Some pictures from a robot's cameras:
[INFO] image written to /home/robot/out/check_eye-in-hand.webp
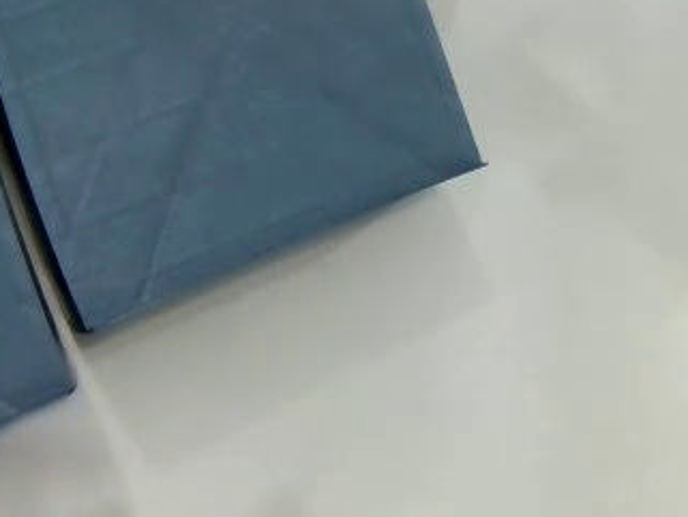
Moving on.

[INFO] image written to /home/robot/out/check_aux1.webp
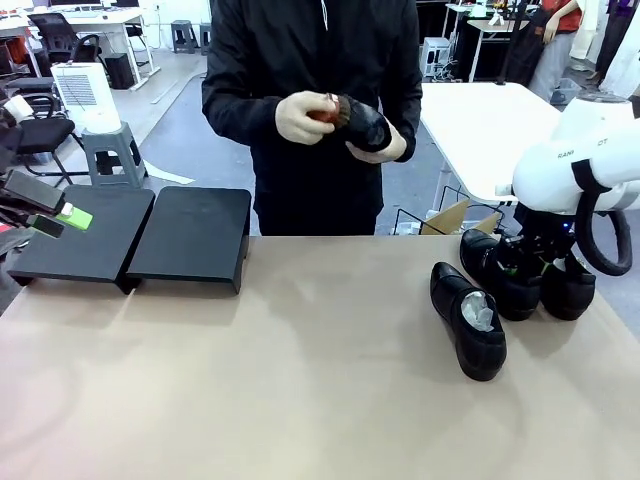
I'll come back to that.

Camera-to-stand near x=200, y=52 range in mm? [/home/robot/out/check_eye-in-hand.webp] Approximately 344 mm.
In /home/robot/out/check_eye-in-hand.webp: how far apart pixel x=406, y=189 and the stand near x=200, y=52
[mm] Around 119 mm.
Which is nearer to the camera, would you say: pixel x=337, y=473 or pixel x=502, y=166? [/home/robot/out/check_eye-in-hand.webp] Pixel x=337, y=473 is closer to the camera.
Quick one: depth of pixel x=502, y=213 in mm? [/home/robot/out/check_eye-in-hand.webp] Around 464 mm.
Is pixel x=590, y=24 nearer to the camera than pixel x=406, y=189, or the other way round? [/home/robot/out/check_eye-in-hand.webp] It's pixel x=406, y=189.
